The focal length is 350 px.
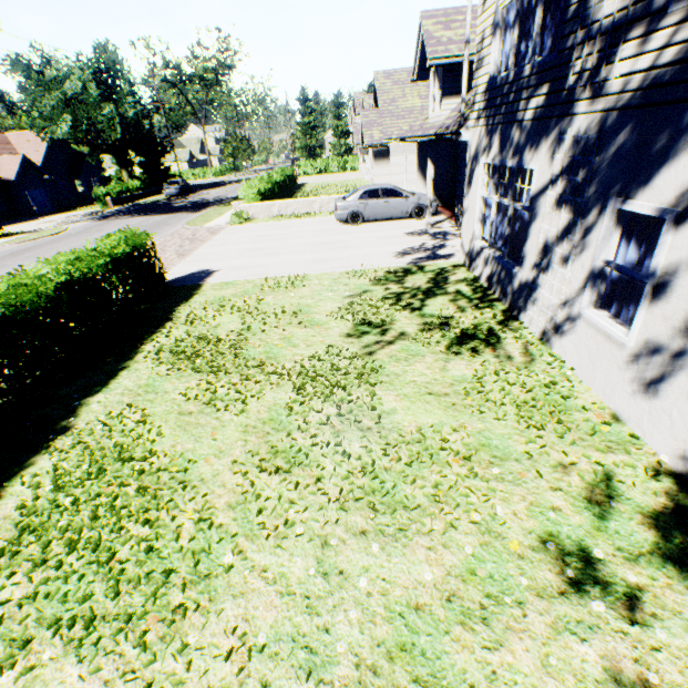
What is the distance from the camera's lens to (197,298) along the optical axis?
1014 centimetres

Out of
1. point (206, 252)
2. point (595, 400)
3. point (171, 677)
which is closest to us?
point (171, 677)

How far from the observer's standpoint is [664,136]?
3.78 meters

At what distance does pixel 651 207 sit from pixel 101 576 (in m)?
6.91

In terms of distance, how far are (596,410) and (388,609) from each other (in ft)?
12.6

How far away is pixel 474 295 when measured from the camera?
864cm

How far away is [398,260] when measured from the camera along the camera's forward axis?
37.8 ft

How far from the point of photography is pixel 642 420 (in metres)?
4.35

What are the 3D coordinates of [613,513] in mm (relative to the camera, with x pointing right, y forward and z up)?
(2713, 3581, -1706)

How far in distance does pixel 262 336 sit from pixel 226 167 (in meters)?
71.2

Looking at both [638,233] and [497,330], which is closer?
[638,233]

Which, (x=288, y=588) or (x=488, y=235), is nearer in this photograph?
(x=288, y=588)

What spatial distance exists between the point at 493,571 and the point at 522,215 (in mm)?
6829

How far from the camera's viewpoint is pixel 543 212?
20.2 ft

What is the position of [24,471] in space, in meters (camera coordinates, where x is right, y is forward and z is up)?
(-4.34, 4.78, -1.73)

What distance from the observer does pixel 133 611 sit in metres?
3.11

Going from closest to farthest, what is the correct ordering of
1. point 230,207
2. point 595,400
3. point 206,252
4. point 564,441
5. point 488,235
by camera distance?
point 564,441 → point 595,400 → point 488,235 → point 206,252 → point 230,207

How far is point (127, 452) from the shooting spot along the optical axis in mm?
4926

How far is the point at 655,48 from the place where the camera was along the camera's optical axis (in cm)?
380

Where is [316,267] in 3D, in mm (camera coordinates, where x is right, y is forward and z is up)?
(-912, 11684, 2522)

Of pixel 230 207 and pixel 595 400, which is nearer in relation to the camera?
pixel 595 400

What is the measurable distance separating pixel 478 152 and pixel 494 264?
2.94 metres

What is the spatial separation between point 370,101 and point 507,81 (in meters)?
31.2
